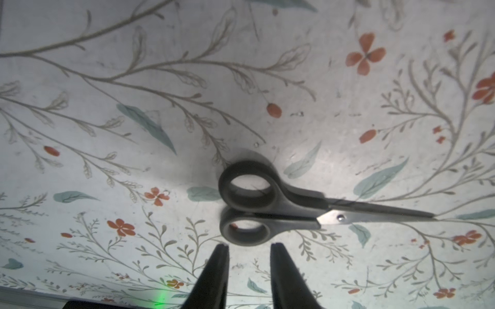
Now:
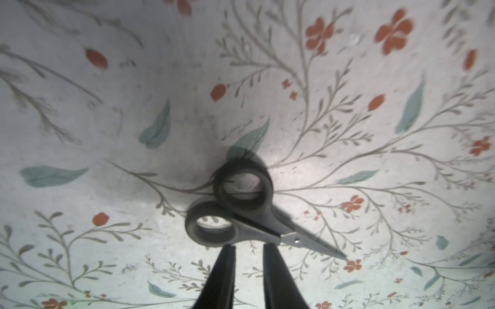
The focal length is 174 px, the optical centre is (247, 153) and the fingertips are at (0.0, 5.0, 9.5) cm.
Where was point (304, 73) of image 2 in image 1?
[460, 120]
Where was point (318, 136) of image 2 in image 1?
[453, 176]
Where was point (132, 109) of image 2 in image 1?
[288, 148]
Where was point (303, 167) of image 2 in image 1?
[426, 201]
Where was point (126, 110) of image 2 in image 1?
[283, 149]
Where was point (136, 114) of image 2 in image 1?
[289, 152]
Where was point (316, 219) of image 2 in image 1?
[422, 247]
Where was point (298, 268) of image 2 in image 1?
[386, 287]
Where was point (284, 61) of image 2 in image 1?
[444, 110]
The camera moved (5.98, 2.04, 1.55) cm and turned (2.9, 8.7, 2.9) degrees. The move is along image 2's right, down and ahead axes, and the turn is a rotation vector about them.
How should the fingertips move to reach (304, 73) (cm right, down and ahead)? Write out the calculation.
Same point in image 1: (460, 120)
Lens distortion: small
Without the rotation = (460, 120) rotated by (-2.9, -8.7, -2.9) degrees = (401, 125)
Shift in x = 401 − 304 = 97 px
Pixels from centre = 401 − 247 = 154 px
Depth = (focal length × move right − pixels from centre × move ahead) / shift = (174 × 5.98 − 154 × 1.55) / 97 = (1040.52 − 238.7) / 97 = 801.82 / 97 = 8.3 cm
Right of the camera ≈ 2.7 cm
Down from the camera ≈ -3.6 cm
Offset = (right, down, depth) − fingertips = (2.7, -3.6, 8.3) − (0.0, 5.0, 9.5) = (2.7, -8.6, -1.2) cm
Between the fingers? no
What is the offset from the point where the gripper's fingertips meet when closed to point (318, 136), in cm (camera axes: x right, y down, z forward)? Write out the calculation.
Same point in image 1: (453, 176)
Lens distortion: small
Without the rotation = (453, 176) rotated by (-2.9, -8.7, -2.9) degrees = (401, 173)
Shift in x = 401 − 318 = 83 px
Pixels from centre = 401 − 247 = 154 px
Depth = (focal length × move right − pixels from centre × move ahead) / shift = (174 × 5.98 − 154 × 1.55) / 83 = (1040.52 − 238.7) / 83 = 801.82 / 83 = 9.7 cm
Right of the camera = (x − centre x) × depth / focal length = (318 − 247) × 9.7 / 174 = 4.0 cm
Down from the camera = (y − centre y) × depth / focal length = (136 − 153) × 9.7 / 174 = -0.9 cm
Offset = (right, down, depth) − fingertips = (4.0, -0.9, 9.7) − (0.0, 5.0, 9.5) = (4.0, -5.9, 0.2) cm
Between the fingers? no
